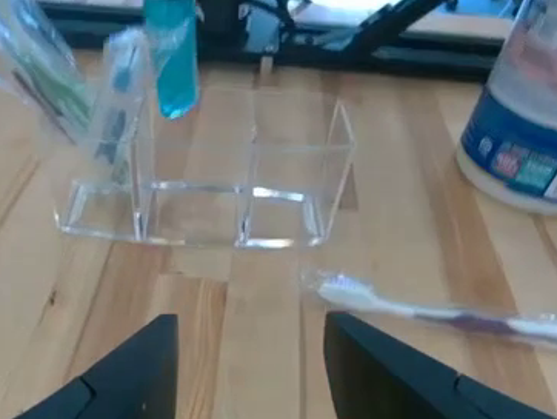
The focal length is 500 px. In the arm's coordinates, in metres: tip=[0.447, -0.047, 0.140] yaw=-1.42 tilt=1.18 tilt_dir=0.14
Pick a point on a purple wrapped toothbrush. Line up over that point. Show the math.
Purple wrapped toothbrush: pixel (482, 321)
Spot straight below the gripper: below the picture
Error right in the picture: about 0.149 m
Error up in the picture: about 0.110 m
Picture right, in the arm's axes = (cos(yaw), sin(yaw)) = (cos(-1.42), sin(-1.42)) = (0.150, -0.989)
Picture up, in the arm's axes = (-sin(yaw), cos(yaw)) = (0.989, 0.150)
Move = error right * picture right + error up * picture up = 0.149 * (0.150, -0.989) + 0.110 * (0.989, 0.150) = (0.131, -0.131) m
Goal = tip + move = (0.447, -0.047) + (0.131, -0.131) = (0.578, -0.178) m
Distance to move = sqrt(0.131^2 + (-0.131)^2) = 0.185 m
Lined up before the move (within 0.02 m)? 0.185 >= 0.02, so no
